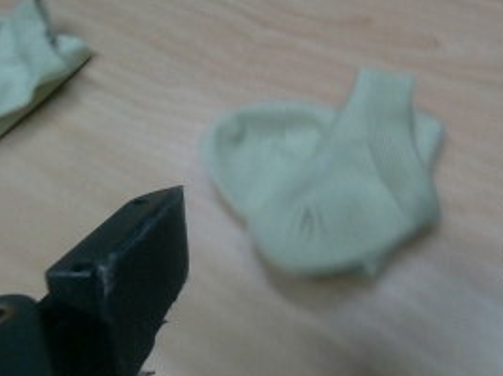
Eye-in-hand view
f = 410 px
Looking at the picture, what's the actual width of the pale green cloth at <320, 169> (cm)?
9.3
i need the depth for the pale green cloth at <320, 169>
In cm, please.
18.5
